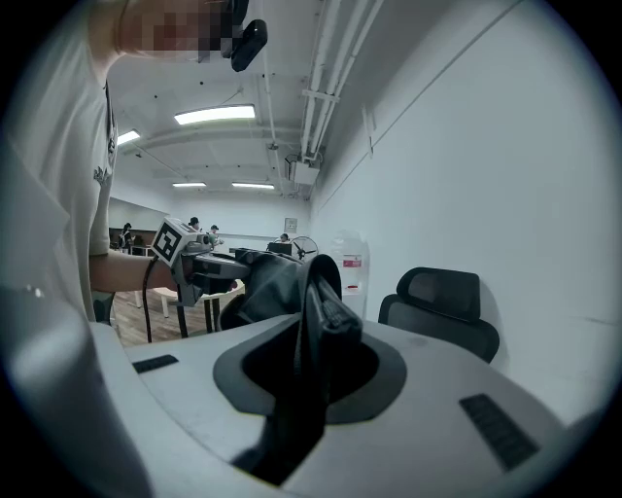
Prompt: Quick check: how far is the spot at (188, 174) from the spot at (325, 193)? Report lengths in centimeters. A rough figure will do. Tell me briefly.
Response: Just about 530 centimetres.

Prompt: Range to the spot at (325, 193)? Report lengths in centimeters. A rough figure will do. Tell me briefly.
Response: Maybe 336 centimetres.

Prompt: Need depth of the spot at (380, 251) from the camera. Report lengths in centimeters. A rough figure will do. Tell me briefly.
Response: It's roughly 110 centimetres from the lens.

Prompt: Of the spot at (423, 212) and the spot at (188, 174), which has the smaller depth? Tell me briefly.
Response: It looks like the spot at (423, 212) is nearer.

